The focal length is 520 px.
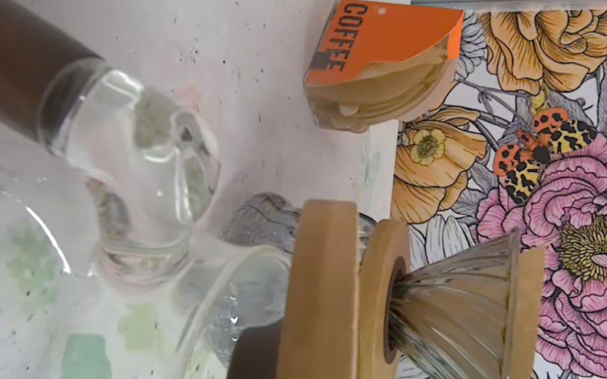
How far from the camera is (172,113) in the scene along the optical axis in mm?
97

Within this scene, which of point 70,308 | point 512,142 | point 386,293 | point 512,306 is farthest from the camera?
point 512,142

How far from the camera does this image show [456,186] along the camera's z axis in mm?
851

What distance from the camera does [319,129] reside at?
0.482 m

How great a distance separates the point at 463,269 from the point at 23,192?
0.210 m

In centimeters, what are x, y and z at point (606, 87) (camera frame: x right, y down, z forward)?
(46.7, -14.8, 78.6)

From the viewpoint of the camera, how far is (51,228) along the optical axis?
0.205 m

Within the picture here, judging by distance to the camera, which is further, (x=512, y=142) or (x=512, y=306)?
(x=512, y=142)

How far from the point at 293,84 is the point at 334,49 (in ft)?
0.201

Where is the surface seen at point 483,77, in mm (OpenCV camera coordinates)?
(300, -174, 853)

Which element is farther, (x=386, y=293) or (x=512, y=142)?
(x=512, y=142)

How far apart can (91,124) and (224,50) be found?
0.235 metres

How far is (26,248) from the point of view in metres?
0.196

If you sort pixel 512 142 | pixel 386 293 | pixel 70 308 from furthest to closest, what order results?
1. pixel 512 142
2. pixel 386 293
3. pixel 70 308

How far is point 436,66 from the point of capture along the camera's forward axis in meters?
0.481

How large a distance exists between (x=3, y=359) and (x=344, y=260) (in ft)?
0.519

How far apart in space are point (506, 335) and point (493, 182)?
2.078 ft

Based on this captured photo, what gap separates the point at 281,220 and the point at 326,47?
0.194 meters

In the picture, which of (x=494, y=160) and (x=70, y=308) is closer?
(x=70, y=308)

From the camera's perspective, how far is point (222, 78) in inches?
12.45

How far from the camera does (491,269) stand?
26.3cm

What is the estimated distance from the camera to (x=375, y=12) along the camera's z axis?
472 millimetres

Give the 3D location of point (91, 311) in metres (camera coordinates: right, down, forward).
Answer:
(-0.092, 0.050, 0.228)
